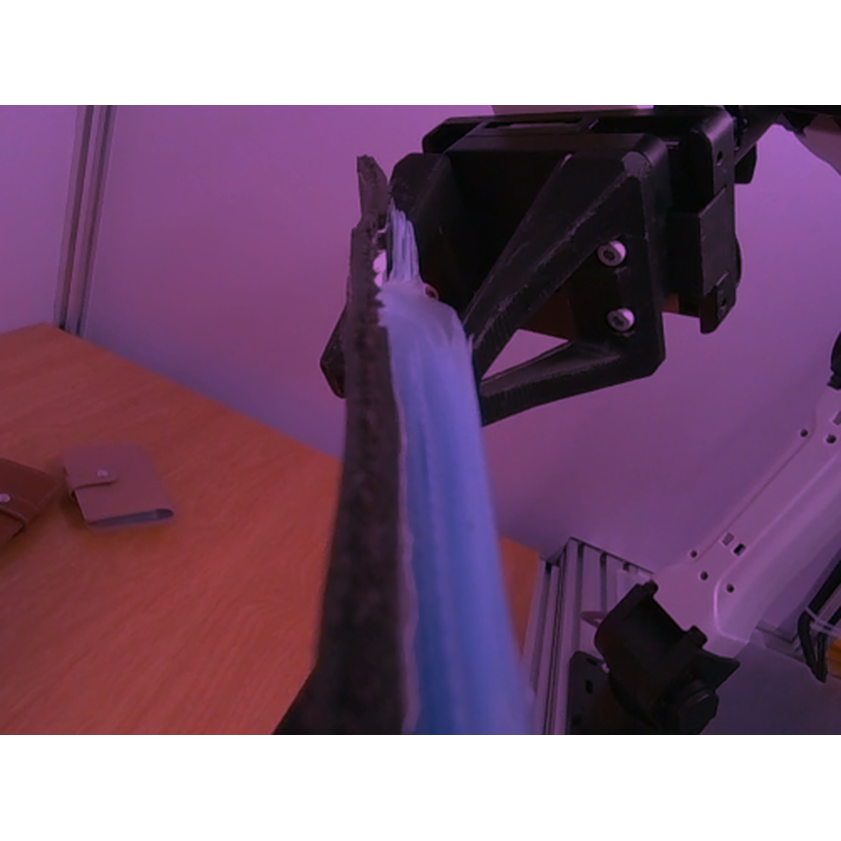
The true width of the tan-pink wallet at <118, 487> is 7.9 centimetres.
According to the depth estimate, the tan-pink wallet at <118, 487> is 58.9 centimetres from the camera.
